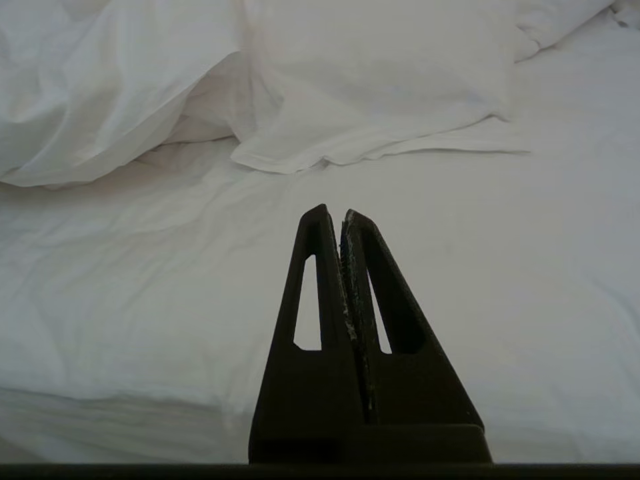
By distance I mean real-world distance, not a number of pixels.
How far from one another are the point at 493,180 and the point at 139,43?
1.432 ft

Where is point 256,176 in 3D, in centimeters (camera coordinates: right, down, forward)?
(-8.3, -8.2, 55.6)

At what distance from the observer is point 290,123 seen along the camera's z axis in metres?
0.56

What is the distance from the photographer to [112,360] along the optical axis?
14.88 inches

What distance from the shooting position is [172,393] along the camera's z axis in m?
0.36

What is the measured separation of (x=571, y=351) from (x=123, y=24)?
1.761 ft

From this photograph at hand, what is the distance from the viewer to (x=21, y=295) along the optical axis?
417 millimetres

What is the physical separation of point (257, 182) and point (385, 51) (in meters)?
0.25

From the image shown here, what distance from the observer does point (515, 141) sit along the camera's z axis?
1.985 feet

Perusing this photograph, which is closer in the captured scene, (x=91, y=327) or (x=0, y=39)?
(x=91, y=327)

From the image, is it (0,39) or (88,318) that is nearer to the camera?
(88,318)

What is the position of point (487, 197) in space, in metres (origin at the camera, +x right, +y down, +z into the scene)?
(0.198, -0.051, 0.521)

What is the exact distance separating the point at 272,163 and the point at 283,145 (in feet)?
0.09

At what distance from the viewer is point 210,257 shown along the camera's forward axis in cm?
44.7

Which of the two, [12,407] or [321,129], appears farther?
[321,129]

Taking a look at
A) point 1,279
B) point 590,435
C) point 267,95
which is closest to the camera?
point 590,435

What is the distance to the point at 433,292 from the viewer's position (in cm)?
41.6

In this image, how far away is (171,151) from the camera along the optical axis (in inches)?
23.54

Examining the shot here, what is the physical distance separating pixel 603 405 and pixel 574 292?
4.24 inches

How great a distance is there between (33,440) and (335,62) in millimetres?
553

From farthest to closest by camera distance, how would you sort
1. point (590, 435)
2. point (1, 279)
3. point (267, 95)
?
point (267, 95)
point (1, 279)
point (590, 435)

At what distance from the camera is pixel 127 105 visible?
0.42m

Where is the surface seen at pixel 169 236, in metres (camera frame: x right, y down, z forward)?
(-0.167, -0.004, 0.473)
